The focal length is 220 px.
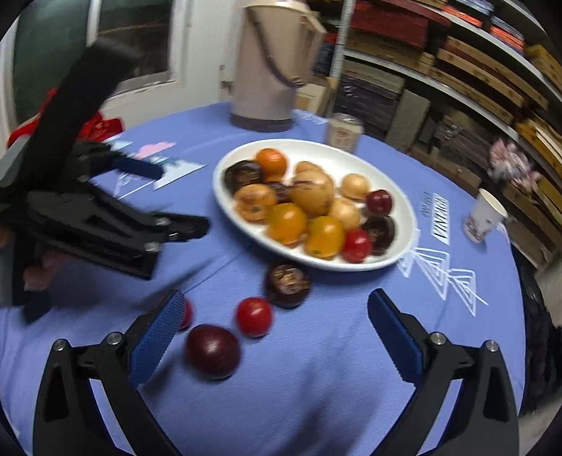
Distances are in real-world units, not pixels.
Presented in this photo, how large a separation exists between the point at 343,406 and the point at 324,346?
54 millimetres

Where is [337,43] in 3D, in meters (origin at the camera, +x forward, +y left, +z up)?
(0.989, -0.352, 1.130)

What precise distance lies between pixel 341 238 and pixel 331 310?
66 millimetres

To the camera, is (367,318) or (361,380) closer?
(361,380)

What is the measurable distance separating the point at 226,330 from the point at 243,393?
0.167ft

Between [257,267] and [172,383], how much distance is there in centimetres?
12.8

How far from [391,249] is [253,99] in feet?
1.323

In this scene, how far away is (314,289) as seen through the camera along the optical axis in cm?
19.9

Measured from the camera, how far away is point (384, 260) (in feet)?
0.618

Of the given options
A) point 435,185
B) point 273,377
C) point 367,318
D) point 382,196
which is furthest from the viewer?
point 435,185

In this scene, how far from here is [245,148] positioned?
0.304 meters

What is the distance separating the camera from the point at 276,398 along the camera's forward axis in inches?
4.88

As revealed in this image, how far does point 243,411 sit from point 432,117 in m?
1.627

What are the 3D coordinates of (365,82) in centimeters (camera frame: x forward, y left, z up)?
(105.9, -51.0, 86.8)

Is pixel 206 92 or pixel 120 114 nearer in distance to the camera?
pixel 120 114

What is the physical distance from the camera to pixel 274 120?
0.459 metres

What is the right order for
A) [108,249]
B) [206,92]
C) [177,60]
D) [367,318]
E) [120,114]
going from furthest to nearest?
[206,92] > [177,60] > [120,114] > [367,318] > [108,249]

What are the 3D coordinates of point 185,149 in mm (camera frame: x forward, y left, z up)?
(359, 172, 141)

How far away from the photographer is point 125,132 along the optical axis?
0.380 metres

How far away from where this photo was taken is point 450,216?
1.120 ft

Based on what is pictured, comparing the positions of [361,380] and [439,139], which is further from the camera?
[439,139]

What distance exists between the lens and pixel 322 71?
119.2cm

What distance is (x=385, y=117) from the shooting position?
1111 millimetres
